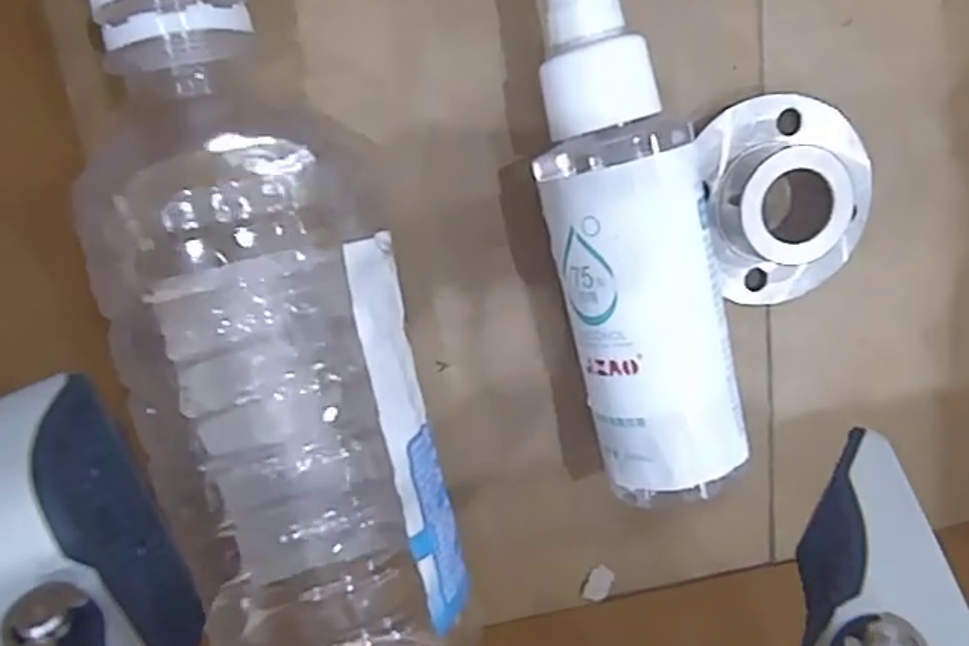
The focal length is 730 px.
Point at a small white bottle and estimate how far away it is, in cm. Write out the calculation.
Location: (618, 178)
Opposite edges: (547, 223), (702, 195)
Apparent span = sqrt((702 - 547)^2 + (223 - 195)^2) = 158 px
Physical span: about 3.7 cm
Distance = focal length * physical span / apparent span = 730 * 3.7 / 158 = 17.1 cm
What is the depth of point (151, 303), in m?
0.134
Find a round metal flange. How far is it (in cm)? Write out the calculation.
Location: (787, 174)
Opposite edges: (773, 94), (805, 291)
Apparent span = sqrt((805 - 773)^2 + (291 - 94)^2) = 200 px
Physical span: about 5.3 cm
Distance = focal length * physical span / apparent span = 730 * 5.3 / 200 = 19.3 cm
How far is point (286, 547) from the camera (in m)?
0.144
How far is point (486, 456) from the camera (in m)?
0.221
